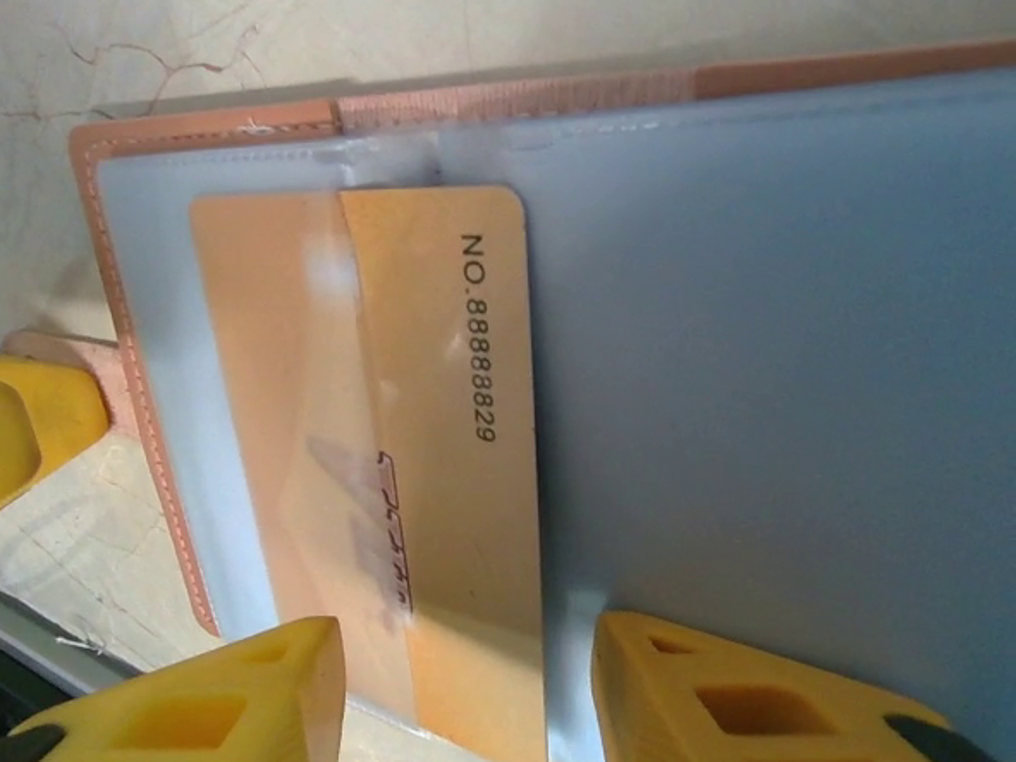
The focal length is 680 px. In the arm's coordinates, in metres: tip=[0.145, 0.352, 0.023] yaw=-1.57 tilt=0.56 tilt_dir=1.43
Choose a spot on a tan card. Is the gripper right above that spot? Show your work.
Tan card: pixel (413, 467)
Spot straight below the gripper: (485, 633)
Error right in the image ≈ -0.011 m
Error up in the image ≈ 0.024 m
Image right, in the arm's axes = (cos(yaw), sin(yaw)) = (cos(-1.57), sin(-1.57)) = (0.001, -1.000)
Image up, in the arm's axes = (-sin(yaw), cos(yaw)) = (1.000, 0.001)
Move = error right × image right + error up × image up = -0.011 × (0.001, -1.000) + 0.024 × (1.000, 0.001) = (0.024, 0.011) m
Goal = tip + move = (0.145, 0.352) + (0.024, 0.011) = (0.169, 0.363) m
Distance to move = √(0.024² + 0.011²) = 0.026 m
Lined up (within 0.02 m)? 0.026 ≥ 0.02, so no
